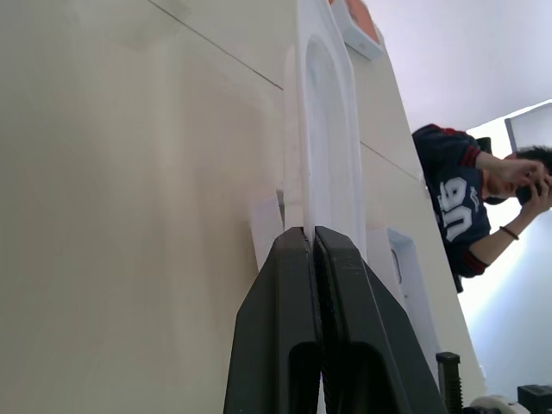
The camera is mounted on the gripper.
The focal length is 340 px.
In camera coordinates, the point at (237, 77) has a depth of 24.7 centimeters.
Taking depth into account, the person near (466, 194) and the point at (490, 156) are 12.5 centimeters apart.
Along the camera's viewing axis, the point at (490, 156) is 93.5 centimeters out.
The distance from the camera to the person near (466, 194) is 99.8 centimeters.
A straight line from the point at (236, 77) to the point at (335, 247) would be 20.4 centimeters long.
